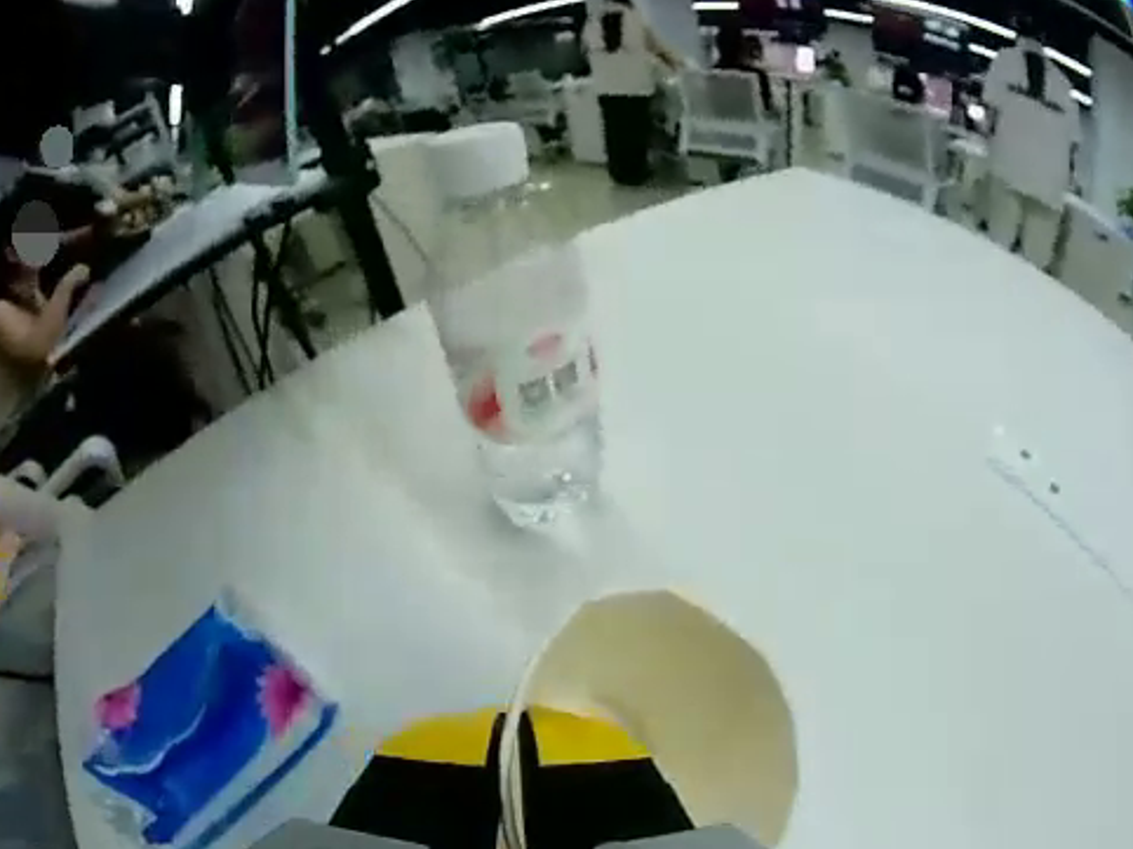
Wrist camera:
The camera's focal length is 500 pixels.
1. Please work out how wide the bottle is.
Around 0.053 metres.
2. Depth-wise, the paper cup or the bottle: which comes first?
The paper cup.
